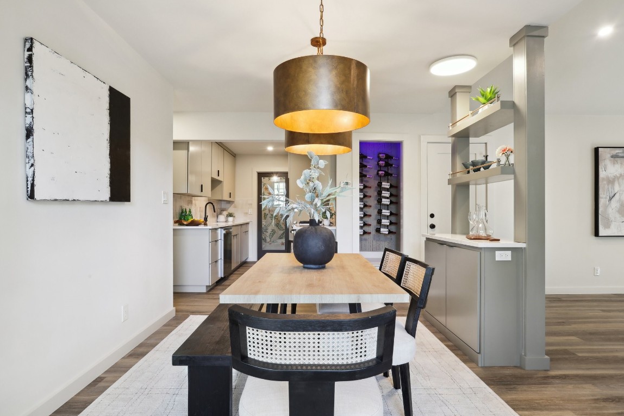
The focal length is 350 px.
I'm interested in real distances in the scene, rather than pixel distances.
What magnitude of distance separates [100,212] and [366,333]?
2205 millimetres

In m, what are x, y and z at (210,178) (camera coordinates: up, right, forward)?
(0.50, -1.68, 5.82)

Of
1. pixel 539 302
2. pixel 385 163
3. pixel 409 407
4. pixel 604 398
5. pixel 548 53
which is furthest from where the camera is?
pixel 385 163

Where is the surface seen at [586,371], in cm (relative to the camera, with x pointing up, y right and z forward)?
(-112, 188, 240)

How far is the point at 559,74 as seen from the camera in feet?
11.4

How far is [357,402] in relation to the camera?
3.62ft

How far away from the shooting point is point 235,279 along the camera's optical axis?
559 cm

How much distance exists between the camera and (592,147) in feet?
15.4

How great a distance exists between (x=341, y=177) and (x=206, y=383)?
368 centimetres

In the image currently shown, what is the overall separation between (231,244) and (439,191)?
3.37 m

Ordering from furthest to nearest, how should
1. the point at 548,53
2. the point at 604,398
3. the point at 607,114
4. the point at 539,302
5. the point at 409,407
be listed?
the point at 607,114, the point at 548,53, the point at 539,302, the point at 604,398, the point at 409,407

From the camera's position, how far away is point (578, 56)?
10.2 feet

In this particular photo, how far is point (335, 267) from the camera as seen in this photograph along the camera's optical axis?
7.10 ft

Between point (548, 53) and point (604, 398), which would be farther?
point (548, 53)

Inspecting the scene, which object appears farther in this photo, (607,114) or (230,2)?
(607,114)

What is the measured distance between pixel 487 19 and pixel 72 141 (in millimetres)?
2799

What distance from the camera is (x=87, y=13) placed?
7.54ft

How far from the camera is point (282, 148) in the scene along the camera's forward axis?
6818 mm

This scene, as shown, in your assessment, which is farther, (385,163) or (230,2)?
(385,163)

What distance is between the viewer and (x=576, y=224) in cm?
470

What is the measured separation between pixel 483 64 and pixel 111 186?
3.28 metres

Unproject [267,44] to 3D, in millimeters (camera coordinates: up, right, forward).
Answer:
(1307, -355, 2810)

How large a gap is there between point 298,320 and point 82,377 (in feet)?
6.69
